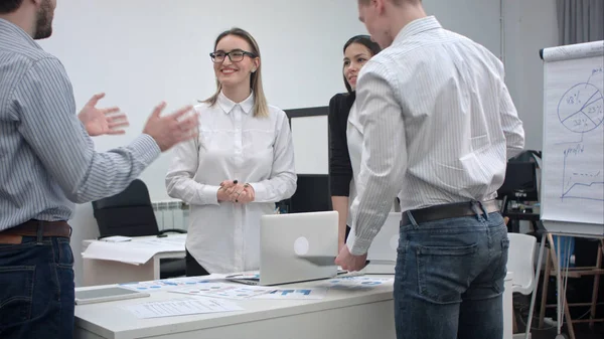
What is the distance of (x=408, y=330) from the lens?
1606 mm

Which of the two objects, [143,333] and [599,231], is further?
[599,231]

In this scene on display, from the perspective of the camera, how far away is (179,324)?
1.56 meters

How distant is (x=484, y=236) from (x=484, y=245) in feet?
0.07

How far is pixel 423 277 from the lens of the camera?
1.57 metres

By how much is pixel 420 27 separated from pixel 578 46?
75.2 inches

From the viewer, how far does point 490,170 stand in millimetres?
1682

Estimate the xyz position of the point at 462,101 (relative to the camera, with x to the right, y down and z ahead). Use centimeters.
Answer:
(40, -17, 164)

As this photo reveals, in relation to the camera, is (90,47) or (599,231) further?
(90,47)

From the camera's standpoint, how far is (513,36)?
7.59m

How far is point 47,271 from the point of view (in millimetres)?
1394

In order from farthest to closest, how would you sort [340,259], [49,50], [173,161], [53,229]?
1. [49,50]
2. [173,161]
3. [340,259]
4. [53,229]

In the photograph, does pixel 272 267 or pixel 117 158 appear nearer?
pixel 117 158

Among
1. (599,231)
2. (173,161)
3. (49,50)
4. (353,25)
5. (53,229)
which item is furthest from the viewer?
(353,25)

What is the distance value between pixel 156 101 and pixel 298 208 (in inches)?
71.5

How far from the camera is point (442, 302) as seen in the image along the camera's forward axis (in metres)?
1.58

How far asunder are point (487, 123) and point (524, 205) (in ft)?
14.1

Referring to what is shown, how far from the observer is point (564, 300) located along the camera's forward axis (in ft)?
13.3

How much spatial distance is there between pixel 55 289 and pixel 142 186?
357 centimetres

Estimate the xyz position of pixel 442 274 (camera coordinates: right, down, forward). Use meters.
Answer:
(0.33, 0.25, 1.56)

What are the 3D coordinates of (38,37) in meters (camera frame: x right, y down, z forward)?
(-0.62, -0.31, 1.54)

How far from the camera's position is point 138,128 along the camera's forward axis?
16.9 ft

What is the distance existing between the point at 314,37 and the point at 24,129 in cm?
504
